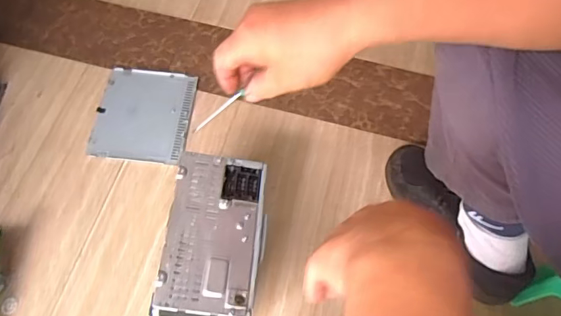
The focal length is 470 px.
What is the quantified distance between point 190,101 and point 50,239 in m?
0.32

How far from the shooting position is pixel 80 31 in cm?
90.4

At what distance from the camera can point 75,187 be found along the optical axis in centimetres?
75.1

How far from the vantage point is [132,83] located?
0.84m

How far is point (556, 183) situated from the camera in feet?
1.25

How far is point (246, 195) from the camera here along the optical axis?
1.782ft

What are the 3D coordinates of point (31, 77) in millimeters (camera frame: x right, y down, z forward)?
(-455, -147, 852)

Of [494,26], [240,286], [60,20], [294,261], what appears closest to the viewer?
[494,26]

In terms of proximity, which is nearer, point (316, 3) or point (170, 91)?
point (316, 3)

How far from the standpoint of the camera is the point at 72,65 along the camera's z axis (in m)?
0.86

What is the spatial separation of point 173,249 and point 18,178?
1.336ft

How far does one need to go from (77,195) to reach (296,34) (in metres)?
0.54

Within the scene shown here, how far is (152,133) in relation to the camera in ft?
2.63

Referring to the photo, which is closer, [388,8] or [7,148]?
[388,8]

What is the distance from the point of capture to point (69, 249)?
0.71 meters

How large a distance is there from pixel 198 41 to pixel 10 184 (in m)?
0.41

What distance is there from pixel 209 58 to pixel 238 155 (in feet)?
0.68

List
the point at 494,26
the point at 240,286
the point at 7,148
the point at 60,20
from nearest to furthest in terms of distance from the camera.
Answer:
the point at 494,26 < the point at 240,286 < the point at 7,148 < the point at 60,20

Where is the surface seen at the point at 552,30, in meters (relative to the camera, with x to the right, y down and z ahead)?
(0.190, -0.089, 0.335)

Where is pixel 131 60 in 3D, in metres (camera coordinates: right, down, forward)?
(-0.276, -0.180, 0.868)

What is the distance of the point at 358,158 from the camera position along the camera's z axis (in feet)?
2.58

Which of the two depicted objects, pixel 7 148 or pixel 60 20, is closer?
pixel 7 148

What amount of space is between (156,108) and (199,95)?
8.0 centimetres
